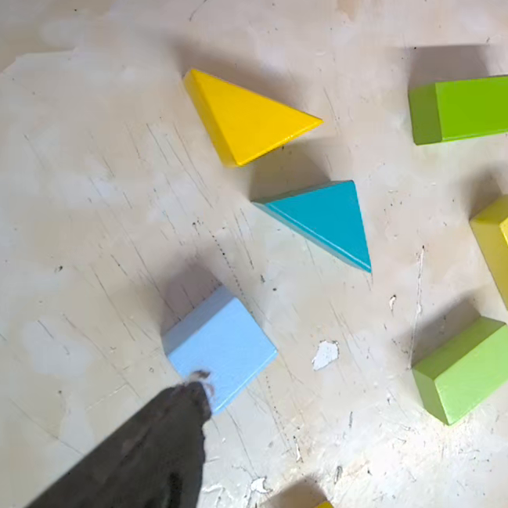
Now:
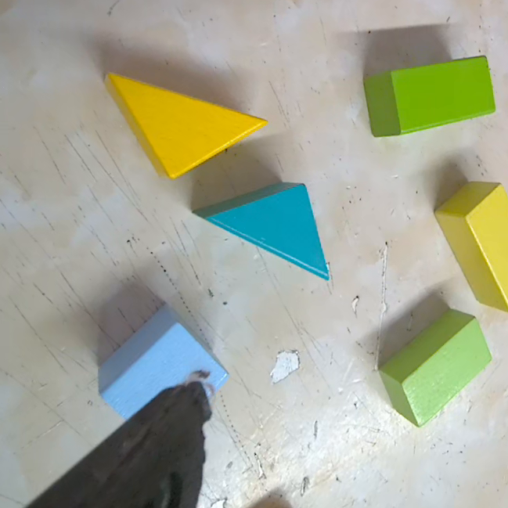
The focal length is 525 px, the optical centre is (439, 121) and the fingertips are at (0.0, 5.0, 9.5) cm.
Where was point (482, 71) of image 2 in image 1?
out of view
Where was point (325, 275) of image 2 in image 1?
[368, 270]
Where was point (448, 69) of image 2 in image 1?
[488, 83]
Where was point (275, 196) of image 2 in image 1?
[327, 190]
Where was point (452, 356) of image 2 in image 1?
[483, 360]
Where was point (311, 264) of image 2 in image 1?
[356, 257]
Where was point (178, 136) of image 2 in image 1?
[244, 127]
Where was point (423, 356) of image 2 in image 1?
[455, 357]
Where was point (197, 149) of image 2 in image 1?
[260, 140]
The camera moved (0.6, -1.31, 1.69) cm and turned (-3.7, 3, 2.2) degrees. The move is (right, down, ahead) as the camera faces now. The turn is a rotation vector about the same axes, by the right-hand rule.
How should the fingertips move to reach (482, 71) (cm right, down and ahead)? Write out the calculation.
Same point in image 1: out of view, so can't triangulate
Depth ≈ 27.6 cm
Right of the camera = (x - centre x) × depth / focal length = (482 - 439) × 27.6 / 525 = 2.3 cm
Down from the camera = (y - centre y) × depth / focal length = (71 - 121) × 27.6 / 525 = -2.6 cm
Offset = (right, down, depth) - fingertips = (2.3, -2.6, 27.6) - (0.0, 5.0, 9.5) = (2.3, -7.6, 18.1) cm
Is that point where the fingertips would close? no
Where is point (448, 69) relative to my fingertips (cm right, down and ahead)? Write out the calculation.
Same point in image 1: (488, 83)
Lens distortion: small
Without the rotation = (488, 83) rotated by (3.7, -3, -2.2) degrees = (458, 48)
Disparity in y = 48 - 69 = -21 px
Pixels from centre = 48 - 121 = -73 px
Depth = (focal length × move down - pixels from centre × move ahead) / disparity = (525 × (-1.31) - (-73) × 1.69) / (-21) = (-687.75 - (-123.37)) / (-21) = -564.38 / (-21) = 26.9 cm
Right of the camera ≈ 0.5 cm
Down from the camera ≈ -2.5 cm
Offset = (right, down, depth) - fingertips = (0.5, -2.5, 26.9) - (0.0, 5.0, 9.5) = (0.5, -7.5, 17.4) cm
Is that point where the fingertips would close? no
